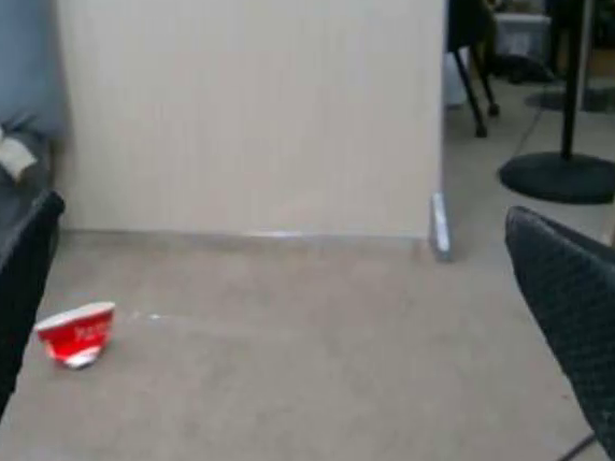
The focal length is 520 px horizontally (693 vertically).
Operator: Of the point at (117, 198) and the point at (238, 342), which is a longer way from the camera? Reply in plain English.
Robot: The point at (117, 198) is deeper.
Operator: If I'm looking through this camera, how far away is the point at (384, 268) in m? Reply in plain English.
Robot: Its depth is about 1.36m.
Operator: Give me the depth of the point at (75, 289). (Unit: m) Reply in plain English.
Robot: It's 1.28m away.
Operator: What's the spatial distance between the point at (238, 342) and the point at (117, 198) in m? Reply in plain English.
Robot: Roughly 0.71m.
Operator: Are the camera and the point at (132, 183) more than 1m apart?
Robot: yes
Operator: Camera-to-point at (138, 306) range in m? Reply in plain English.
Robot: 1.21m or so.
